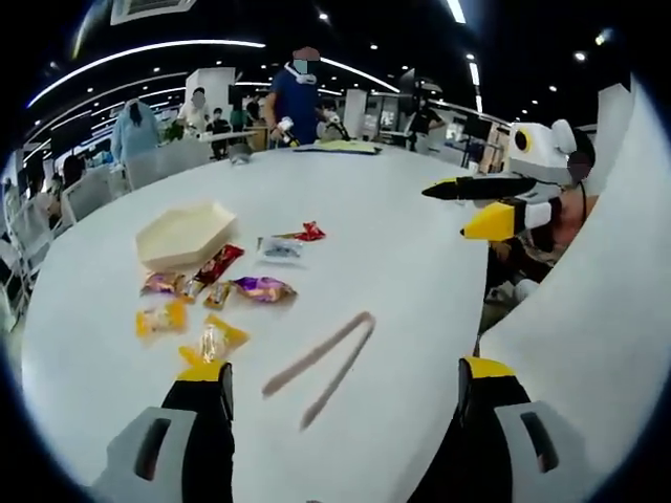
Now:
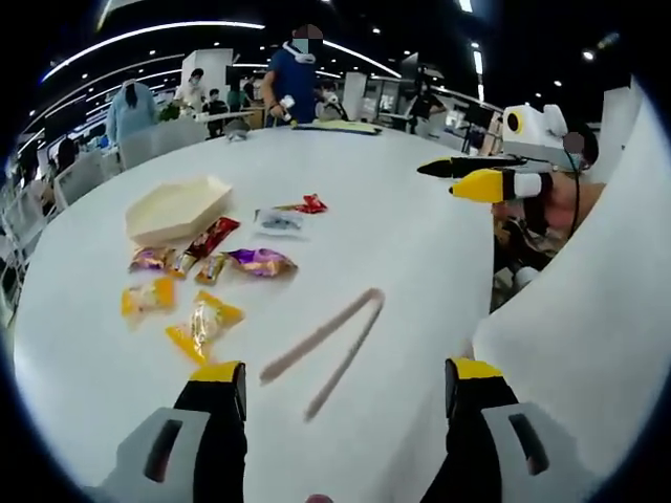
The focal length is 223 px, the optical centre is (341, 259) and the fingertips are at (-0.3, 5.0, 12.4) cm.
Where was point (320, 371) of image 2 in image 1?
[315, 385]
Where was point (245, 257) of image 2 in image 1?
[249, 284]
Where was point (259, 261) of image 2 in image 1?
[261, 288]
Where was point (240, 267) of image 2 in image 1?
[245, 293]
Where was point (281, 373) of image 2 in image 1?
[280, 388]
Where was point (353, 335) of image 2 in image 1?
[346, 354]
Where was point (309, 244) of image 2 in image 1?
[308, 272]
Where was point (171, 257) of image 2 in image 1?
[181, 282]
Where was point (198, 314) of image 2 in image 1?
[208, 336]
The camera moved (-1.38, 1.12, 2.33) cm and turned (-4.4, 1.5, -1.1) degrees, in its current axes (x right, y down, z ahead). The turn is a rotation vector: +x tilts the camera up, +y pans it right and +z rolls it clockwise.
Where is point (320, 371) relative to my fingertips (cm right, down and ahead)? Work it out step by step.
Same point in image 1: (315, 385)
Lens distortion: too large to triangulate
Depth ≈ 16.5 cm
Right of the camera ≈ -1.7 cm
Down from the camera ≈ 9.2 cm
From the fingertips = (right, down, depth) − fingertips = (-1.7, 9.2, 16.5) − (-0.3, 5.0, 12.4) = (-1.4, 4.2, 4.1) cm
Between the fingers? no
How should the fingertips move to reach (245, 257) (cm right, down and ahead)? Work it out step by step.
Same point in image 1: (249, 284)
Lens distortion: small
With the camera's turn undone = (249, 284) rotated by (4.4, -1.5, 1.1) degrees = (242, 265)
Parallax in y = 265 − 257 = 8 px, too small to triangulate
Depth ≈ 22.4 cm
Right of the camera ≈ -10.2 cm
Down from the camera ≈ -0.2 cm
From the fingertips = (right, down, depth) − fingertips = (-10.2, -0.2, 22.4) − (-0.3, 5.0, 12.4) = (-9.9, -5.2, 10.0) cm
Between the fingers? no
